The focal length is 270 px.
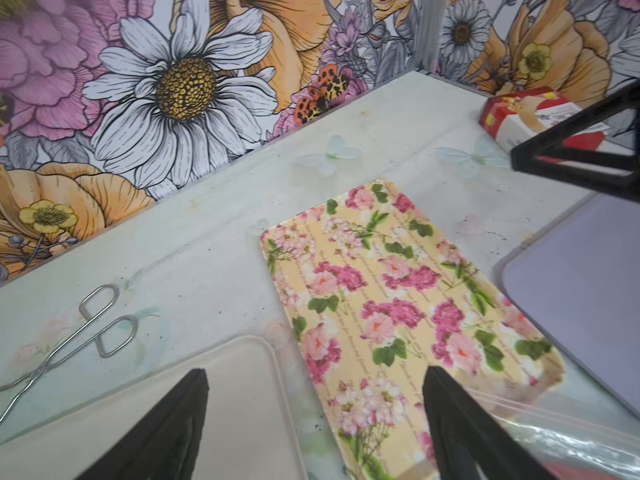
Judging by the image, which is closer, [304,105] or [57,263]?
[57,263]

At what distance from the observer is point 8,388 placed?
0.311m

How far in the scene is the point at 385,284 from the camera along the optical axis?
1.062 ft

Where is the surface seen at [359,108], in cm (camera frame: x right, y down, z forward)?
(8.5, -26.9, 57.9)

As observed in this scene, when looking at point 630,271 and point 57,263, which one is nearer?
point 630,271

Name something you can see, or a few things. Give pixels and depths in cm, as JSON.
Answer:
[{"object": "floral tray", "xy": [400, 291], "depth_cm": 31.6}, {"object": "beige tray", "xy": [244, 400], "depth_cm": 27.3}]

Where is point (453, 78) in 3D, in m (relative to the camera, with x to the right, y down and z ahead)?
(0.339, -0.385, 0.675)

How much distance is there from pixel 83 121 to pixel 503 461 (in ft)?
1.768

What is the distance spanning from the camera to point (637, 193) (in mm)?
148

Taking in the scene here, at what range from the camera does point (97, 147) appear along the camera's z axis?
0.407m

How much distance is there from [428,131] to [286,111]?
0.944ft

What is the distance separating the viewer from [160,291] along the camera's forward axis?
365mm

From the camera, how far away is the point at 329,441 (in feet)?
0.811

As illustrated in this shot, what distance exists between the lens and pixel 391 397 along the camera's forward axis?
0.849 feet

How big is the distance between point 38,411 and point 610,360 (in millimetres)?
578

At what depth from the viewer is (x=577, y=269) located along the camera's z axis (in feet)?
1.005

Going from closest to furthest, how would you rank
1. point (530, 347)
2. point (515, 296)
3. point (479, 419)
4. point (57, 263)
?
point (479, 419) < point (530, 347) < point (515, 296) < point (57, 263)

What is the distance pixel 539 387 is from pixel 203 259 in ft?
1.329
